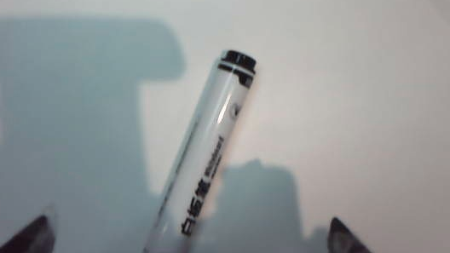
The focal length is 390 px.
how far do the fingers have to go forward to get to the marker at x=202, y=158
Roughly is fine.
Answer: The marker at x=202, y=158 is 5cm ahead.
